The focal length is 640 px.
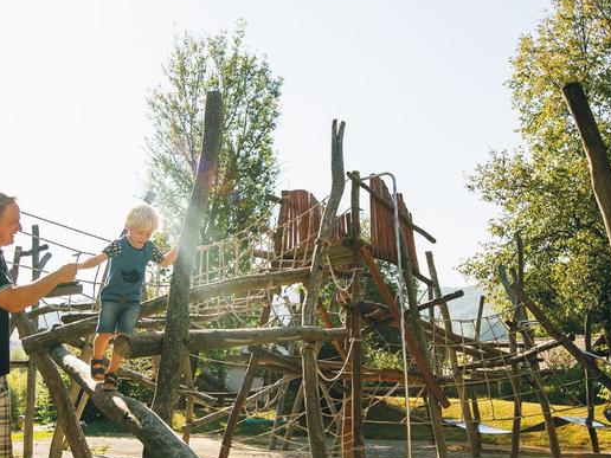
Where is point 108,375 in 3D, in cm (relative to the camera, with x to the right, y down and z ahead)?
(-143, 108, 466)

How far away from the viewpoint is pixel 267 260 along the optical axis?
34.3 feet

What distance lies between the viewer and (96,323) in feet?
19.7

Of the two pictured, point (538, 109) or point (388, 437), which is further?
point (538, 109)

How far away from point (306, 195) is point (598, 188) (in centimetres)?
584

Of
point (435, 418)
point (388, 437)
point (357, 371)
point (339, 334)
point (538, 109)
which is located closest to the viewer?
point (339, 334)

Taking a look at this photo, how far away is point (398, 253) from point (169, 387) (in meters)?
5.29

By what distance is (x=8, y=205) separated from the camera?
469 centimetres

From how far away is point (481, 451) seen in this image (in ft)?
42.8

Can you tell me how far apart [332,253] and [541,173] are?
15364 mm

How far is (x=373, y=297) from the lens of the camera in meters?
41.7

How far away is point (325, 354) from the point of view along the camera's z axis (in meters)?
23.5

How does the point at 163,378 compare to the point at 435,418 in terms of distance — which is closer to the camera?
the point at 163,378

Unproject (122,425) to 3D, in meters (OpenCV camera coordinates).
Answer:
(-1.14, 1.24, 3.99)

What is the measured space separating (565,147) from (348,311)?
16515 mm

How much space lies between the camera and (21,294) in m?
4.23

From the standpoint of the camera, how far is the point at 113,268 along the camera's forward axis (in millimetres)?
5867

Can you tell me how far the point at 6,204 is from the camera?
4675 millimetres

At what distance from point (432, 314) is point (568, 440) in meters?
7.32

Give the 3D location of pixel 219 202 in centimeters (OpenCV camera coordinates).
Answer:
(-348, -103, 2645)

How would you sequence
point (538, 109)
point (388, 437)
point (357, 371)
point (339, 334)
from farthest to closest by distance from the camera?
point (538, 109)
point (388, 437)
point (357, 371)
point (339, 334)

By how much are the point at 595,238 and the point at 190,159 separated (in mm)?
16152

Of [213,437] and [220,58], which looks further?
[220,58]
